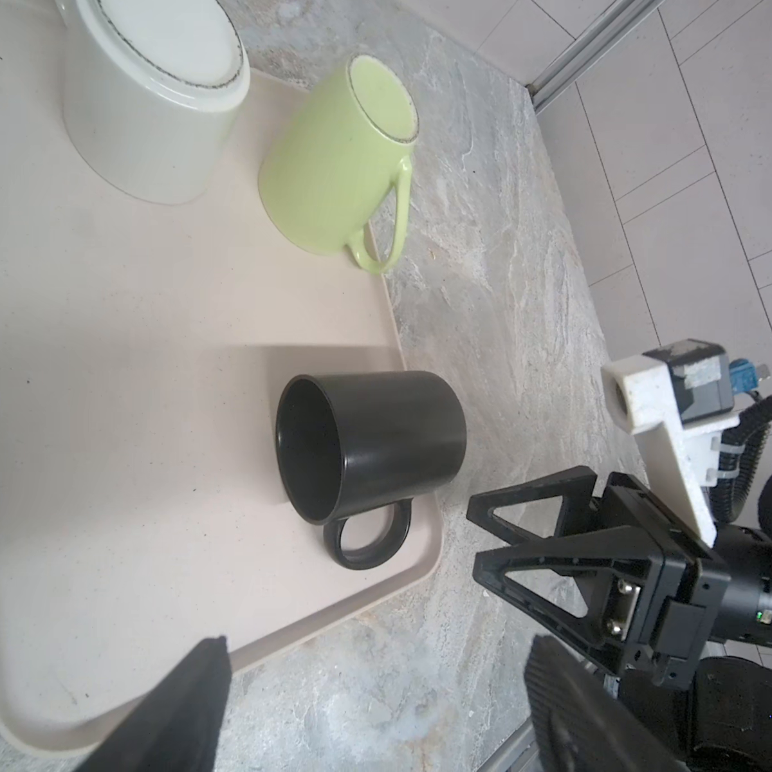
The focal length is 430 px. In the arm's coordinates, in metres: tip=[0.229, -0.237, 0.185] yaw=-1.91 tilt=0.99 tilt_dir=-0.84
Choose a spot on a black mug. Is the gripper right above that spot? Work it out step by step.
Black mug: pixel (371, 432)
Where the gripper would land: (171, 619)
Gap right in the image ≈ 0.069 m
Gap up in the image ≈ 0.087 m
Image right, in the arm's axes = (cos(yaw), sin(yaw)) = (cos(-1.91), sin(-1.91)) = (-0.333, -0.943)
Image up, in the arm's axes = (-sin(yaw), cos(yaw)) = (0.943, -0.333)
Move = gap right · image right + gap up · image up = 0.069 · (-0.333, -0.943) + 0.087 · (0.943, -0.333) = (0.059, -0.094) m
Goal = tip + move = (0.229, -0.237) + (0.059, -0.094) = (0.288, -0.331) m
Length of the move = √(0.059² + (-0.094)²) = 0.111 m
Lined up (within 0.02 m)? 0.111 ≥ 0.02, so no
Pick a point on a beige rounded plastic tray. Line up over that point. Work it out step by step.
Beige rounded plastic tray: pixel (136, 320)
Where the gripper would land: (171, 619)
Gap right in the image ≈ -0.044 m
Gap up in the image ≈ 0.149 m
Image right, in the arm's axes = (cos(yaw), sin(yaw)) = (cos(-1.91), sin(-1.91)) = (-0.333, -0.943)
Image up, in the arm's axes = (-sin(yaw), cos(yaw)) = (0.943, -0.333)
Move = gap right · image right + gap up · image up = -0.044 · (-0.333, -0.943) + 0.149 · (0.943, -0.333) = (0.155, -0.008) m
Goal = tip + move = (0.229, -0.237) + (0.155, -0.008) = (0.384, -0.245) m
Length of the move = √(0.155² + (-0.008)²) = 0.155 m
Lined up to begin with (within 0.02 m)? 0.155 ≥ 0.02, so no
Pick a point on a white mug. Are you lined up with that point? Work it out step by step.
White mug: pixel (157, 62)
Where the gripper would land: (171, 619)
Gap right in the image ≈ -0.064 m
Gap up in the image ≈ 0.232 m
Image right, in the arm's axes = (cos(yaw), sin(yaw)) = (cos(-1.91), sin(-1.91)) = (-0.333, -0.943)
Image up, in the arm's axes = (-sin(yaw), cos(yaw)) = (0.943, -0.333)
Move = gap right · image right + gap up · image up = -0.064 · (-0.333, -0.943) + 0.232 · (0.943, -0.333) = (0.240, -0.017) m
Goal = tip + move = (0.229, -0.237) + (0.240, -0.017) = (0.469, -0.254) m
Length of the move = √(0.240² + (-0.017)²) = 0.241 m
Lined up (within 0.02 m)? 0.241 ≥ 0.02, so no
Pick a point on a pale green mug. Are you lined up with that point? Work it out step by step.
Pale green mug: pixel (341, 154)
Where the gripper would land: (171, 619)
Gap right in the image ≈ 0.040 m
Gap up in the image ≈ 0.251 m
Image right, in the arm's axes = (cos(yaw), sin(yaw)) = (cos(-1.91), sin(-1.91)) = (-0.333, -0.943)
Image up, in the arm's axes = (-sin(yaw), cos(yaw)) = (0.943, -0.333)
Move = gap right · image right + gap up · image up = 0.040 · (-0.333, -0.943) + 0.251 · (0.943, -0.333) = (0.223, -0.121) m
Goal = tip + move = (0.229, -0.237) + (0.223, -0.121) = (0.452, -0.358) m
Length of the move = √(0.223² + (-0.121)²) = 0.254 m
Lined up (within 0.02 m)? 0.254 ≥ 0.02, so no
